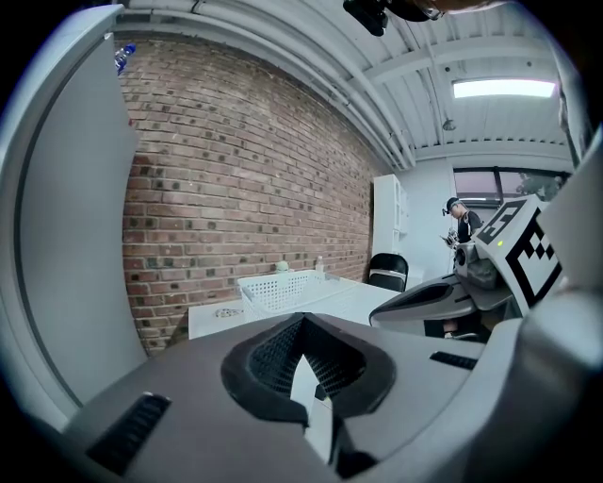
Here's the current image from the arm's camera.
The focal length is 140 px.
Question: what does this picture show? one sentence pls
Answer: A fisheye view over a gripper's dark jaws toward a white table with a white basket beside a brick wall, with a black chair and a person in a cap further back.

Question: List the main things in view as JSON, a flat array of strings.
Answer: ["gripper", "brick wall", "white basket", "white table", "black chair", "white shelf unit", "person in a cap", "black-and-white marker", "ceiling light", "window", "ceiling pipes"]

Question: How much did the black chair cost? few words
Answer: Can't tell from a photo.

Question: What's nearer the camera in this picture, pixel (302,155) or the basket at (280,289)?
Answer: basket at (280,289)

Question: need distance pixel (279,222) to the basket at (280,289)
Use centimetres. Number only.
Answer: 45.7

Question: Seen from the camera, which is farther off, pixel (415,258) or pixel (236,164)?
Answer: pixel (415,258)

